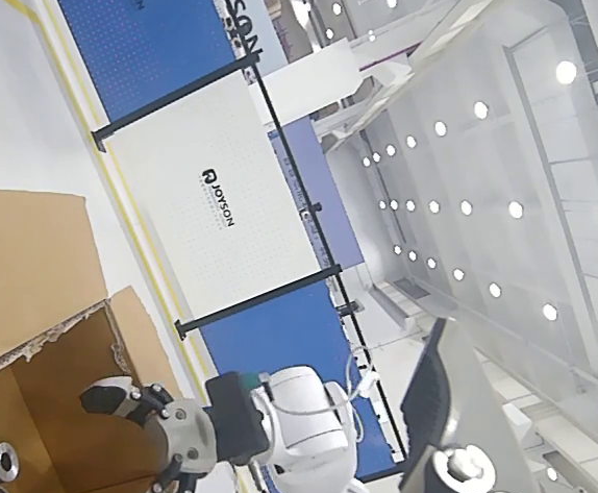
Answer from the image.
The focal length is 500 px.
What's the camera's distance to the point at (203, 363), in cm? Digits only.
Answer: 333.6
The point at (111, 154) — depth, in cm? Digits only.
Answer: 310.5
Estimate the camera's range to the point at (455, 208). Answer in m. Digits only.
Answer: 7.956
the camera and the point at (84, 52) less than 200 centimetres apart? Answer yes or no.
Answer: No
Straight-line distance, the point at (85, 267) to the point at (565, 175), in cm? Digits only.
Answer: 640.7
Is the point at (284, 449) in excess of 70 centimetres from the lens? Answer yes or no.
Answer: No
